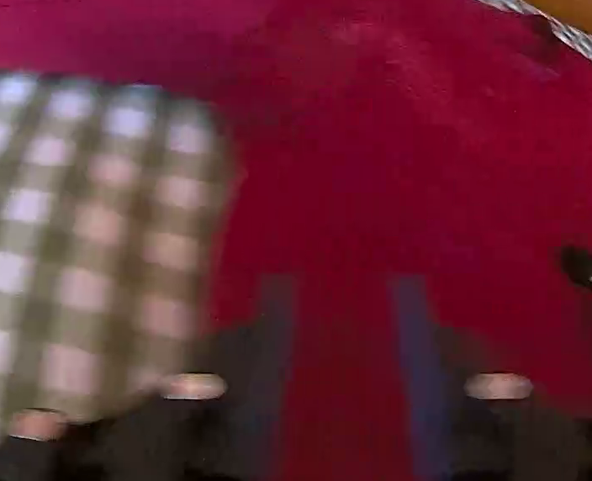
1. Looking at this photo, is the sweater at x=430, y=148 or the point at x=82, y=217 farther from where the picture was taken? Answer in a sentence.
The sweater at x=430, y=148 lies farther out.
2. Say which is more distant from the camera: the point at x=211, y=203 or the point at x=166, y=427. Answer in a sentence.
The point at x=211, y=203 is the farther one.
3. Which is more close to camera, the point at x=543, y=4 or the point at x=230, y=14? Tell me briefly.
The point at x=230, y=14.
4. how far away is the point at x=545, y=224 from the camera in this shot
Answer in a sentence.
I'd estimate 27.3 centimeters.
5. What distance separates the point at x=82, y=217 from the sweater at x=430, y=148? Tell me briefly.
Just about 17.4 centimeters.
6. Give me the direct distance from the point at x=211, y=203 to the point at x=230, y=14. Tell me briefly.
Roughly 11.1 centimeters in a straight line.
